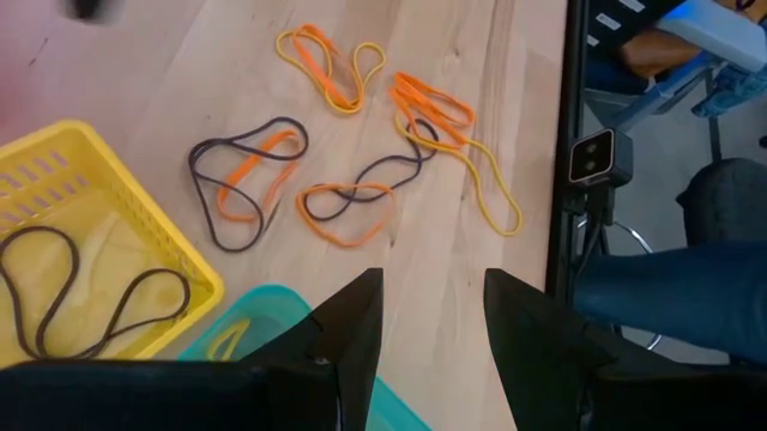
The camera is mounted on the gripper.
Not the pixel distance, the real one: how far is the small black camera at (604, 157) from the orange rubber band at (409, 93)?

Roughly 0.175 meters.

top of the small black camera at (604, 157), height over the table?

It reaches 0.057 meters.

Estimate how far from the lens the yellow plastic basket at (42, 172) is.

It's roughly 0.189 meters from the lens.

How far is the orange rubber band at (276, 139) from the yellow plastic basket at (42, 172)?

I'd say 0.131 meters.

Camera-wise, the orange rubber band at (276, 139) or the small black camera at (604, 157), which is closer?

The orange rubber band is closer.

